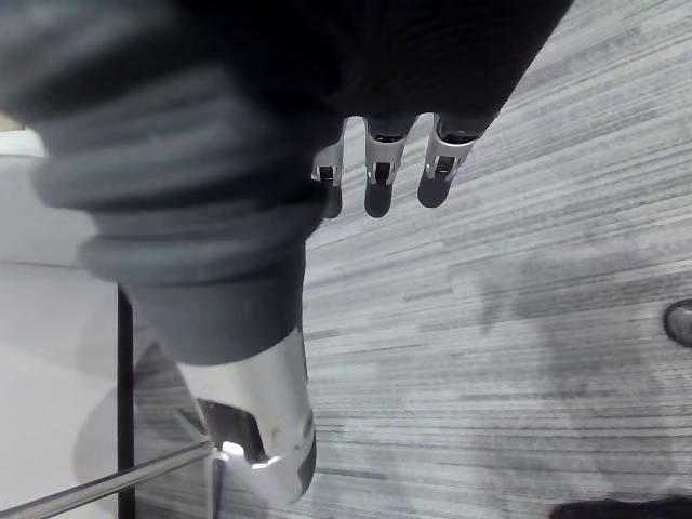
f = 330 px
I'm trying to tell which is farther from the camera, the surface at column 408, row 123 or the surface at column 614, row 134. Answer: The surface at column 614, row 134.
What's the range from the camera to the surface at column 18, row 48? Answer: 0.034 m.
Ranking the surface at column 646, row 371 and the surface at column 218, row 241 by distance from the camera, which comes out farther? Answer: The surface at column 646, row 371.
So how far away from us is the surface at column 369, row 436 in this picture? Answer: 0.631 m.
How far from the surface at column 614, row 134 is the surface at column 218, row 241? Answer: 0.623 m.
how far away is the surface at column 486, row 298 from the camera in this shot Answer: 0.541 m.
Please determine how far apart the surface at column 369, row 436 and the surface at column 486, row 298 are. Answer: 0.341 m.
